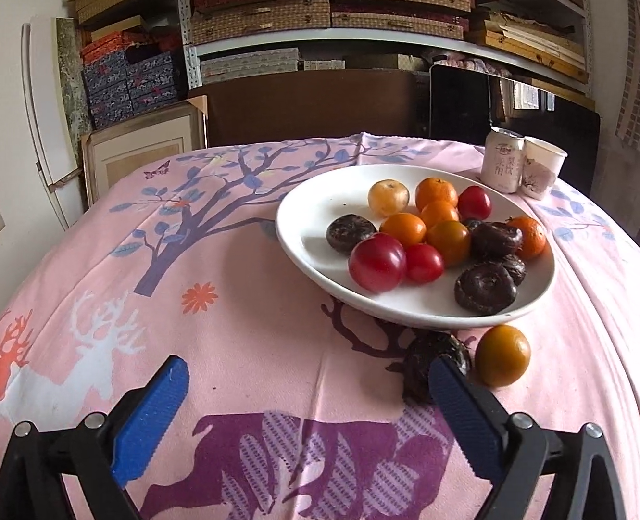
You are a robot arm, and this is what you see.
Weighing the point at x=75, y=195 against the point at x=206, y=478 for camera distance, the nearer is the point at x=206, y=478.
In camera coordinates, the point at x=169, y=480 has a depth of eleven centimetres.
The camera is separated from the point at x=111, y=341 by eighteen centimetres.
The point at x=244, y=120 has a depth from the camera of one hundred three centimetres.
